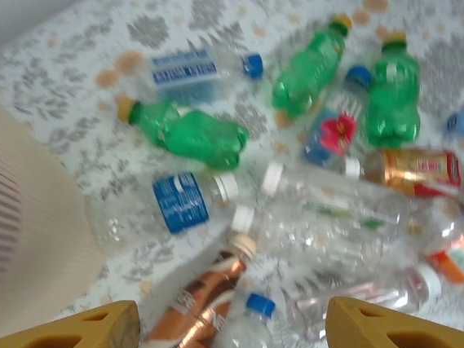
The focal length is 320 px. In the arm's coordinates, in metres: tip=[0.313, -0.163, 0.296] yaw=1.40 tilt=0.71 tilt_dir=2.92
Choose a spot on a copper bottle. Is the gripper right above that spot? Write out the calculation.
Copper bottle: pixel (193, 314)
Spot straight below the gripper: (224, 293)
Error right in the image ≈ -0.030 m
Error up in the image ≈ -0.019 m
Image right, in the arm's axes = (cos(yaw), sin(yaw)) = (cos(1.40), sin(1.40)) = (0.170, 0.985)
Image up, in the arm's axes = (-sin(yaw), cos(yaw)) = (-0.985, 0.170)
Move = error right × image right + error up × image up = -0.030 × (0.170, 0.985) + (-0.019) × (-0.985, 0.170) = (0.014, -0.033) m
New position = tip + move = (0.313, -0.163) + (0.014, -0.033) = (0.327, -0.196) m
Distance to move = √(0.014² + (-0.033)²) = 0.036 m
Lined up (within 0.02 m)? 0.036 ≥ 0.02, so no
